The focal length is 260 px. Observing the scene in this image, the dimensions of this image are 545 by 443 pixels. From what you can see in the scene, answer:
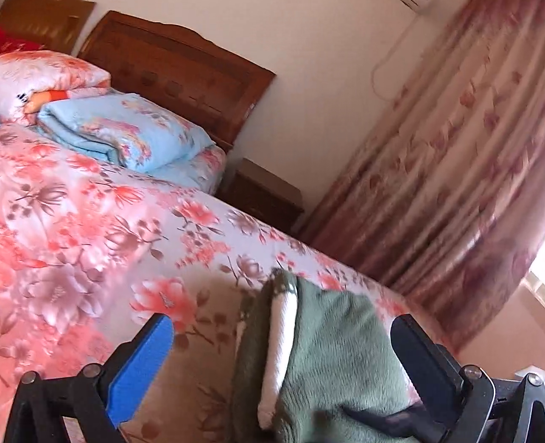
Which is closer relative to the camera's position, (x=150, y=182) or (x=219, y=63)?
(x=150, y=182)

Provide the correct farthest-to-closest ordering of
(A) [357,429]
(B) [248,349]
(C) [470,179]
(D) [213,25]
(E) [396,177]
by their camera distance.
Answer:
(D) [213,25] > (E) [396,177] > (C) [470,179] > (B) [248,349] > (A) [357,429]

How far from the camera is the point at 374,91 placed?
5.027ft

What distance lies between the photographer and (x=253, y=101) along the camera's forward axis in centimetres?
153.5

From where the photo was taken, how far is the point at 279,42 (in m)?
1.42

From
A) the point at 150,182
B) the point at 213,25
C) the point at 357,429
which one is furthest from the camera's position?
the point at 213,25

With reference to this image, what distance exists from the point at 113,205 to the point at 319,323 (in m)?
0.32

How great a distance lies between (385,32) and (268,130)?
3.652ft

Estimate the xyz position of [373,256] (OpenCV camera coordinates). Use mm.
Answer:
(423, 143, 1025)

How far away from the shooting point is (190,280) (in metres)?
0.31

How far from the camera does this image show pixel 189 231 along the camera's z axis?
390 millimetres

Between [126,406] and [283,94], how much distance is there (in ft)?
5.84

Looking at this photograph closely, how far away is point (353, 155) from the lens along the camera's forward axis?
1.75 m

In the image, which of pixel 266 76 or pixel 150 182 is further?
pixel 266 76

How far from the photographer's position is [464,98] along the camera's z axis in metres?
0.84

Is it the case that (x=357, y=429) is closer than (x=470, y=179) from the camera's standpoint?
Yes

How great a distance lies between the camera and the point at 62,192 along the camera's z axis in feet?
0.91

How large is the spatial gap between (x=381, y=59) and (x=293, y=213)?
123.8 centimetres

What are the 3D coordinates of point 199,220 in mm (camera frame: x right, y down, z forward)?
(-123, -2, 432)

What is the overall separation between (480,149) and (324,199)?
1.12 metres

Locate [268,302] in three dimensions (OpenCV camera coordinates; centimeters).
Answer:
(-0.5, 8.4, 26.1)

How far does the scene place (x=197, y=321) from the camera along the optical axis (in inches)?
10.42

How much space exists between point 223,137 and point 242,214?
4.009ft
